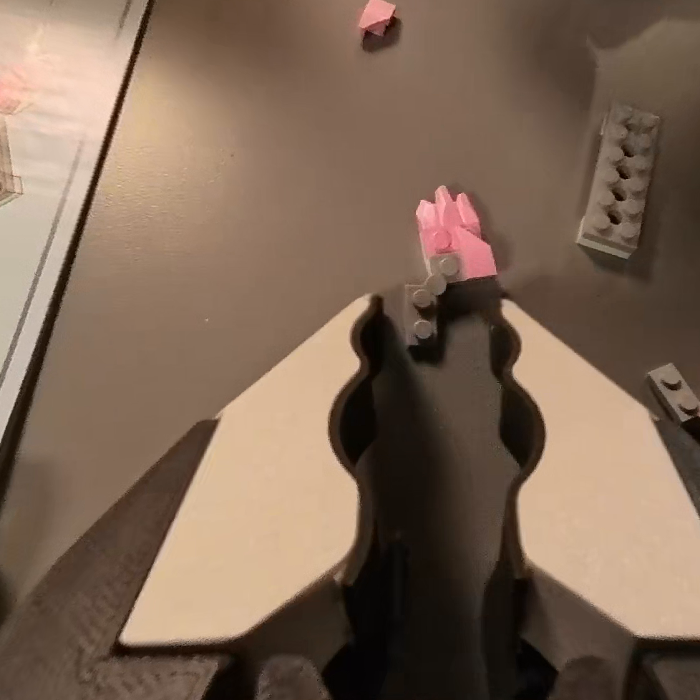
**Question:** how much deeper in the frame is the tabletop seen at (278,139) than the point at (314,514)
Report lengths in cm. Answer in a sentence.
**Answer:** Depth-wise, the tabletop seen at (278,139) exceeds the point at (314,514) by 9.3cm.

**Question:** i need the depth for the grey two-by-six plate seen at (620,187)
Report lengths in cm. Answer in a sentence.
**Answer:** In camera coordinates, the grey two-by-six plate seen at (620,187) has a depth of 16.0cm.

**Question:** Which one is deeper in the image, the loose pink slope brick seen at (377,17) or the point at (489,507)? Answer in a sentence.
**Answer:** As for the point at (489,507) and the loose pink slope brick seen at (377,17), the farther away is the loose pink slope brick seen at (377,17).

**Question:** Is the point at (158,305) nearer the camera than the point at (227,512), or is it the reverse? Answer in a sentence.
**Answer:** Comparing the point at (158,305) with the point at (227,512), the nearer to the camera is the point at (227,512).

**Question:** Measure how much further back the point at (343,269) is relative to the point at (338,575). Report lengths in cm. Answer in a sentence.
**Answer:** Taking the point at (338,575) as the reference, the point at (343,269) is farther away by 8.9cm.

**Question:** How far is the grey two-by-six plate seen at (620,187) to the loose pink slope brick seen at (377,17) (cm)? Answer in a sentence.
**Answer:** The distance separating the grey two-by-six plate seen at (620,187) and the loose pink slope brick seen at (377,17) is roughly 9.0cm.

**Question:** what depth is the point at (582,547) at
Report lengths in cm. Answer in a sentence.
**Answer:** The depth at the point at (582,547) is 6.9cm.

